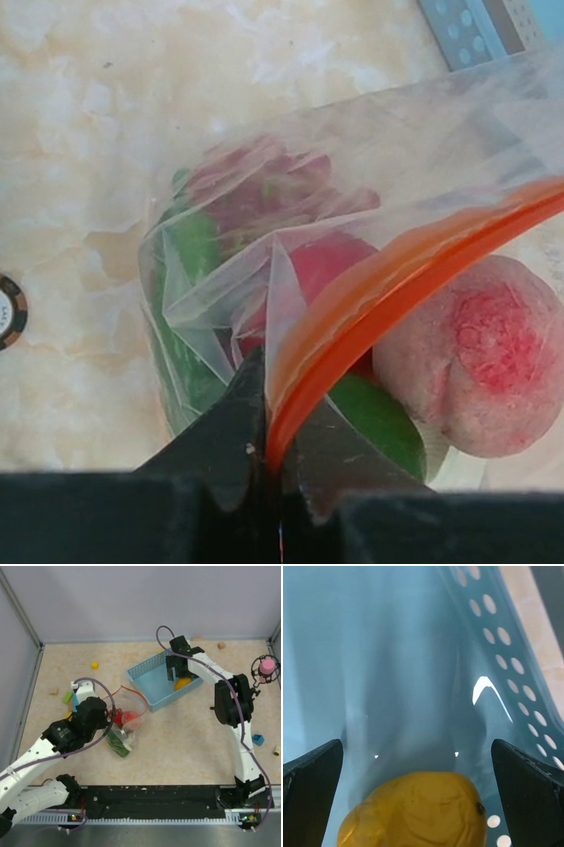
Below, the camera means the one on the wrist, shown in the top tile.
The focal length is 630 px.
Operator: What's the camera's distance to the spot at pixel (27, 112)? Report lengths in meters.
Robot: 0.309m from the camera.
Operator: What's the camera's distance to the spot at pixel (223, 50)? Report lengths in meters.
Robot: 0.333m from the camera.
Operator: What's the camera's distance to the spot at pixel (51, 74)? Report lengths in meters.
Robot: 0.313m from the camera.
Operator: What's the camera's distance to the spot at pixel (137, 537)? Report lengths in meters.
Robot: 0.032m from the camera.
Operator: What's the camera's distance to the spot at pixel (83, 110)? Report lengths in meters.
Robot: 0.315m from the camera.
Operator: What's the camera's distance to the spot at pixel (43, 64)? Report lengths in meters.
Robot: 0.313m from the camera.
